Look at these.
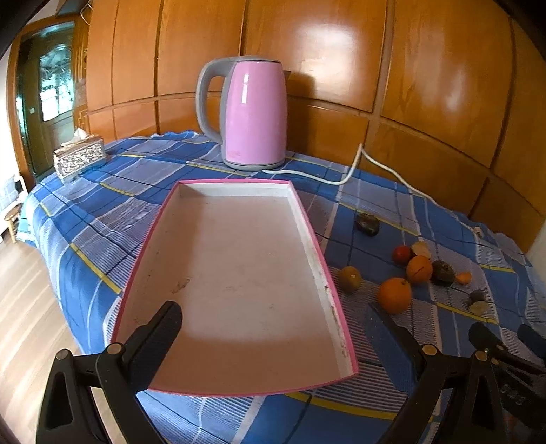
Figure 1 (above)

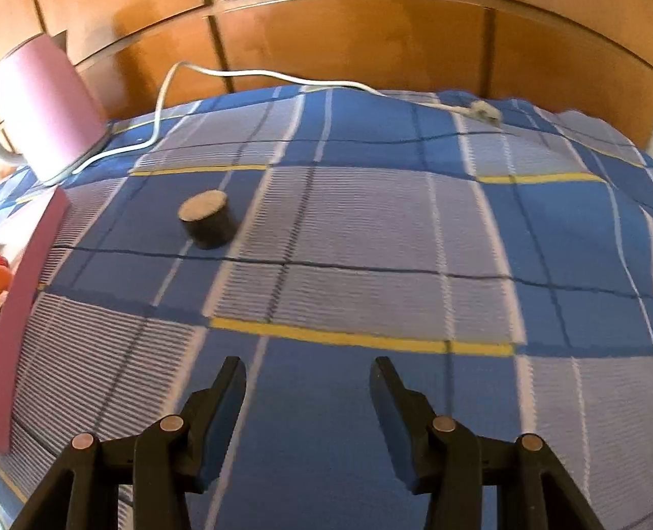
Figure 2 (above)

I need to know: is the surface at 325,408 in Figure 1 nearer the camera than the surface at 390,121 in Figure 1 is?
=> yep
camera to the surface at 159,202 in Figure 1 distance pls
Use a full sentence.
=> From the look of it, the surface at 159,202 in Figure 1 is 33.8 centimeters from the camera.
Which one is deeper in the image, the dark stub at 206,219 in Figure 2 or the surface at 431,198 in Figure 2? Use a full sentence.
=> Of the surface at 431,198 in Figure 2 and the dark stub at 206,219 in Figure 2, the one farther from the camera is the surface at 431,198 in Figure 2.
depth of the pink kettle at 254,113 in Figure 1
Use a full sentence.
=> The image puts the pink kettle at 254,113 in Figure 1 at a depth of 38.6 centimeters.
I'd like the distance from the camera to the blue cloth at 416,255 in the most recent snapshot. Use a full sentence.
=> The distance between the lens and the blue cloth at 416,255 in the most recent snapshot is 18.8 centimeters.
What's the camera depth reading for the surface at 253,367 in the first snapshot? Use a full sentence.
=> In camera coordinates, the surface at 253,367 in the first snapshot has a depth of 14.4 centimeters.
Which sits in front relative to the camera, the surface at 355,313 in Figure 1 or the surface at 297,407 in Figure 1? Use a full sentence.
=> Measured from the camera, the closer of the surface at 355,313 in Figure 1 and the surface at 297,407 in Figure 1 is the surface at 297,407 in Figure 1.
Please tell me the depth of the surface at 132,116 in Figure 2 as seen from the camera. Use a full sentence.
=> Seen from the camera, the surface at 132,116 in Figure 2 lies at a depth of 46.8 centimeters.
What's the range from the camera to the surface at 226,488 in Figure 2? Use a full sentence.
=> The surface at 226,488 in Figure 2 appears at a camera distance of 10.4 centimeters.
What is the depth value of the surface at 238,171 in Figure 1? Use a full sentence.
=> Seen from the camera, the surface at 238,171 in Figure 1 lies at a depth of 44.4 centimeters.
